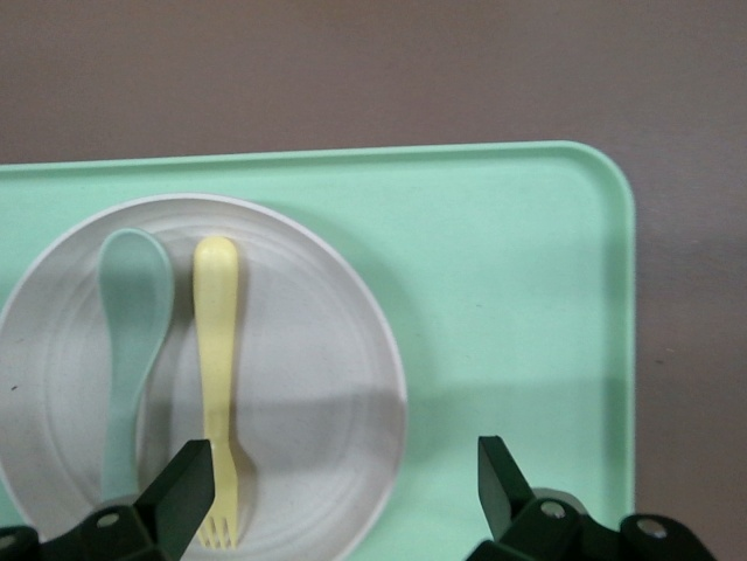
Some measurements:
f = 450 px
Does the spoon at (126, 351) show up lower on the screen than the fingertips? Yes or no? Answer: No.
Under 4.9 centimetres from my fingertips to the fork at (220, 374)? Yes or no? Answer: No.
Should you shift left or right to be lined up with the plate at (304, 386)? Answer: Left.
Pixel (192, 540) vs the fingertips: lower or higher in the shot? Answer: Lower.
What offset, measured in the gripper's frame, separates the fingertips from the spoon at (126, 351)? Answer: 10.9 centimetres to the left / 2.0 centimetres up / 5.6 centimetres forward.
